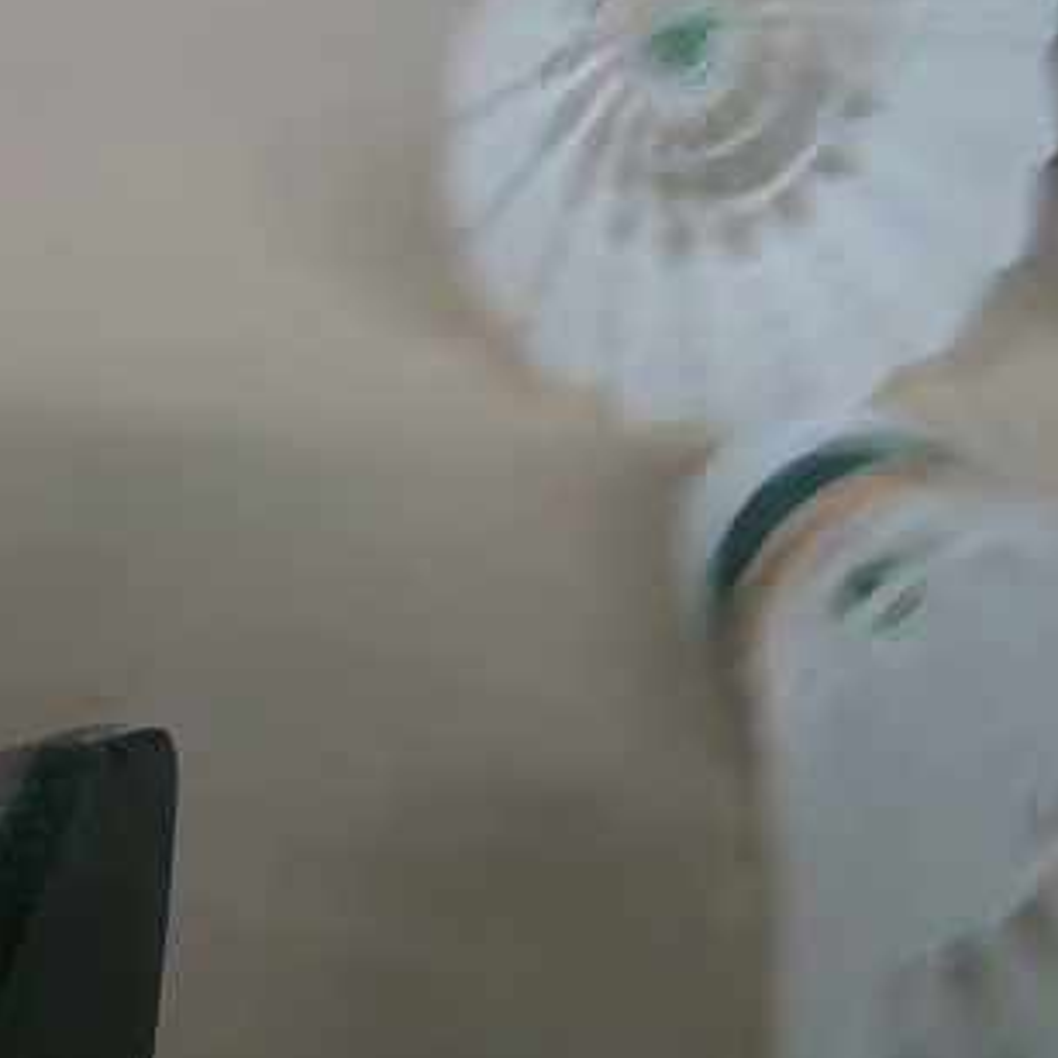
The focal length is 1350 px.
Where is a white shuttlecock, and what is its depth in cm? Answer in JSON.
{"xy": [756, 108], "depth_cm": 15.2}
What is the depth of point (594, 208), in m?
0.154
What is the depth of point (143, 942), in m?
0.087
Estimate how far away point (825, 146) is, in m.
0.150
